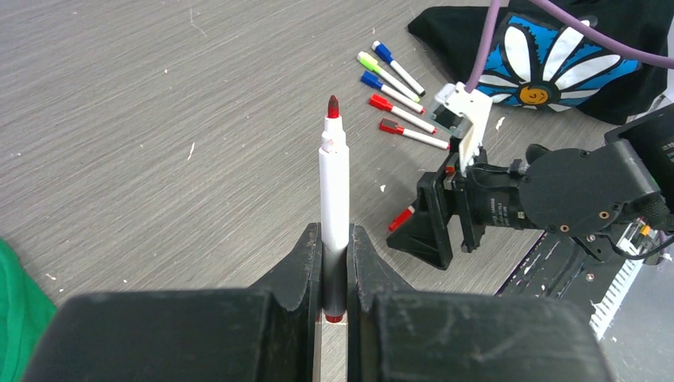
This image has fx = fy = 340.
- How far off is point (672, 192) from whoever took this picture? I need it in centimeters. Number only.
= 23.2
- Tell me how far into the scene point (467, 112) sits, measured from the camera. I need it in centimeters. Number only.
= 28.1
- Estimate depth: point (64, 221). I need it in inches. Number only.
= 13.9
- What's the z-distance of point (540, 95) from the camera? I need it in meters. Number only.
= 0.499
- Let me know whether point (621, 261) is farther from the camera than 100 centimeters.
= No.
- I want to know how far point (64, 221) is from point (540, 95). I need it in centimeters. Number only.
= 62.3
